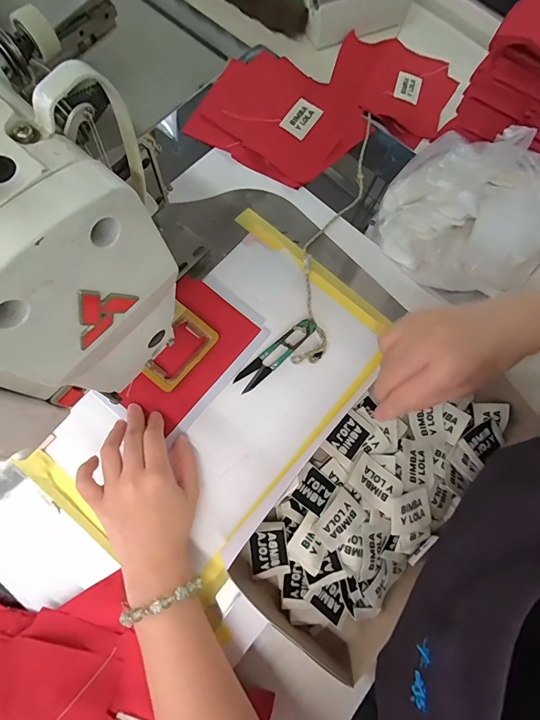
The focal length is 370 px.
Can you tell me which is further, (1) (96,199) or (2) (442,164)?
(2) (442,164)

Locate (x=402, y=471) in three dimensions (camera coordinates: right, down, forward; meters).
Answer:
(0.129, 0.109, 0.360)

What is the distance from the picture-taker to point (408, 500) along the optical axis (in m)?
0.343

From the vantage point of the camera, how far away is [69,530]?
341 mm

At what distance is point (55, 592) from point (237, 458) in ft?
0.649

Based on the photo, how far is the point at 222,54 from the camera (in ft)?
1.642

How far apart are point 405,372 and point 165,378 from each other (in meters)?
0.233

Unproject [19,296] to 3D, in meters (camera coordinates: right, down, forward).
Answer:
(-0.098, -0.025, 0.145)

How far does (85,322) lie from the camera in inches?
7.09

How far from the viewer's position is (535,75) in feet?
1.250

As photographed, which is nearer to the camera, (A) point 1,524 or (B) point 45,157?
(B) point 45,157

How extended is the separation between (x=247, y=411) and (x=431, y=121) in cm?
47.1

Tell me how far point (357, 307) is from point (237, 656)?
0.354m

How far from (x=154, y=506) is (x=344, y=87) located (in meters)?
0.548

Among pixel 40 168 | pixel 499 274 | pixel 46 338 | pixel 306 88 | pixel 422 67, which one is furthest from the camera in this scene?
pixel 422 67

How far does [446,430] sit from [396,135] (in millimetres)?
392

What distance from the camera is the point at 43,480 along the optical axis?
0.351 m

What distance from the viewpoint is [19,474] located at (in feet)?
1.142

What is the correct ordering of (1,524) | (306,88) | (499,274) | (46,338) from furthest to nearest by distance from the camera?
(306,88)
(499,274)
(1,524)
(46,338)

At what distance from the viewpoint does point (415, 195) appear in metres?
0.379

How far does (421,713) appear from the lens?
0.230m

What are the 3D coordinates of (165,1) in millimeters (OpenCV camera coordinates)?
(-145, -496, 513)

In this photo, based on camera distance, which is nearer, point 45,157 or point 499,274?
point 45,157
